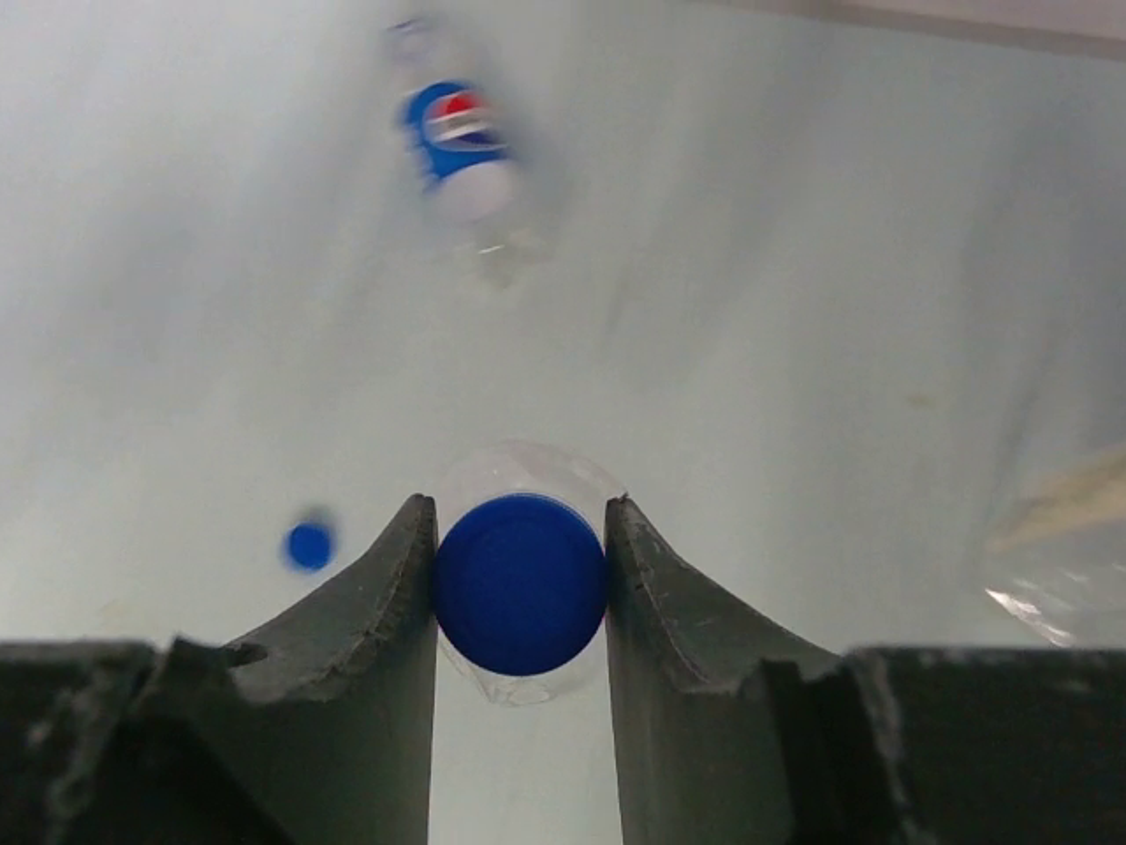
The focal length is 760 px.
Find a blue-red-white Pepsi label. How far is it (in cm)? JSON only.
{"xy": [446, 118], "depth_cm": 49.8}
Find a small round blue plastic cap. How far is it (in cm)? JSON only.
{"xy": [518, 571], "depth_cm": 12.4}
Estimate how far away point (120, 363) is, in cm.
54.0
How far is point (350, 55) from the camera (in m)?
0.59
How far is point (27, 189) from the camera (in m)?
0.60
